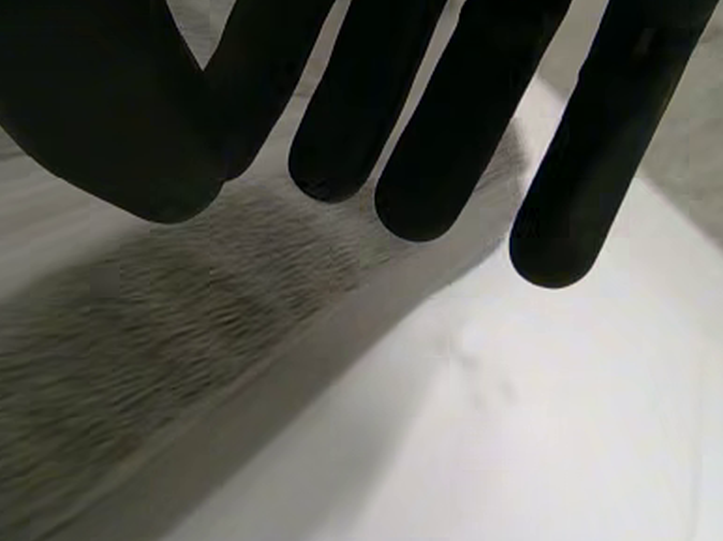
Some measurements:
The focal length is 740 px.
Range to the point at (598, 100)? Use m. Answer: Approximately 0.120 metres.
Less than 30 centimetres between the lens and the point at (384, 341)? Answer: Yes.
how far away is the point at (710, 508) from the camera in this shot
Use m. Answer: It's about 0.314 metres away.
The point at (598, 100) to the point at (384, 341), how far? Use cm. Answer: About 14.2 centimetres.
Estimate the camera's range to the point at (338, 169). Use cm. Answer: Somewhere near 13.4 centimetres.
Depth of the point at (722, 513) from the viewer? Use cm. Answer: The point at (722, 513) sits about 31.8 centimetres away.
